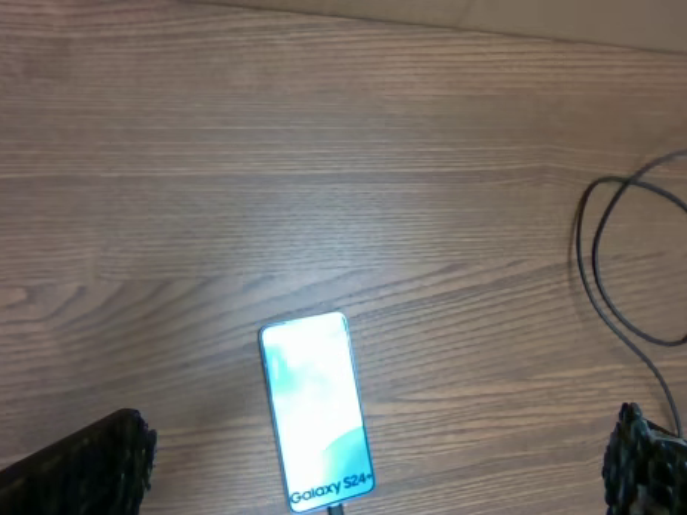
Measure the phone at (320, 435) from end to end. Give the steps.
Physical size ≈ 15.8 cm
Edges: (300, 318), (333, 503)
Size in the image = √((333 − 300)² + (503 − 318)²) = 188 px
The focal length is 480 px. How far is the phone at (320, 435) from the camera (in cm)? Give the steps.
Distance = focal length × physical size ÷ size in the image = 480 × 15.8 ÷ 188 = 40.3 cm
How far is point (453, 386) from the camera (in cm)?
46.0
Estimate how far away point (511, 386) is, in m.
0.478
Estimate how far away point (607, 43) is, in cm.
57.9
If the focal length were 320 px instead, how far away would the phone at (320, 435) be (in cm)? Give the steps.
Distance = focal length × physical size ÷ size in the image = 320 × 15.8 ÷ 188 = 26.9 cm
